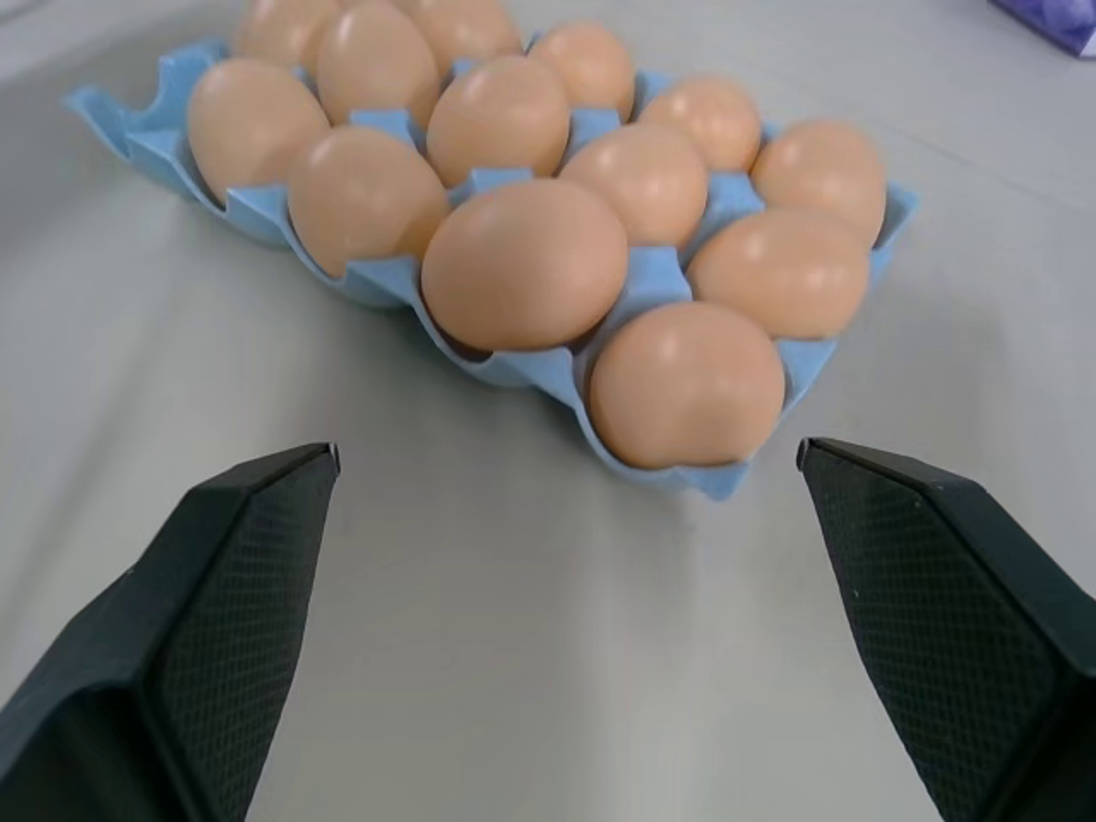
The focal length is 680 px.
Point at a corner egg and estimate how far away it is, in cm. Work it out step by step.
Pixel: (252, 115)
Endpoints: (191, 150), (313, 94)
Apparent size = √((313 − 191)² + (150 − 94)²) = 134 px
Actual size ≈ 3.7 cm
Depth = focal length × actual size ÷ apparent size = 680 × 3.7 ÷ 134 = 18.8 cm
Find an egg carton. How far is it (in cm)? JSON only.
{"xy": [146, 137], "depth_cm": 18.9}
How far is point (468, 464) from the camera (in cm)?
16.8
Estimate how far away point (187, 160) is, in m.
0.189
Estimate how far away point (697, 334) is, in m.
0.142
